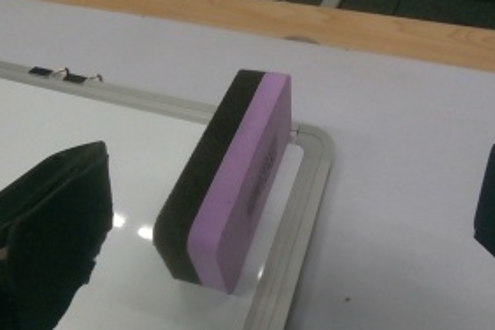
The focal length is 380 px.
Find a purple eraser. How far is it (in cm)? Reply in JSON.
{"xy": [234, 181], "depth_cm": 16.2}
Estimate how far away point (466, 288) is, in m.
0.182
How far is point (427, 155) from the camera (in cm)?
23.7
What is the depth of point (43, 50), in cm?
34.2
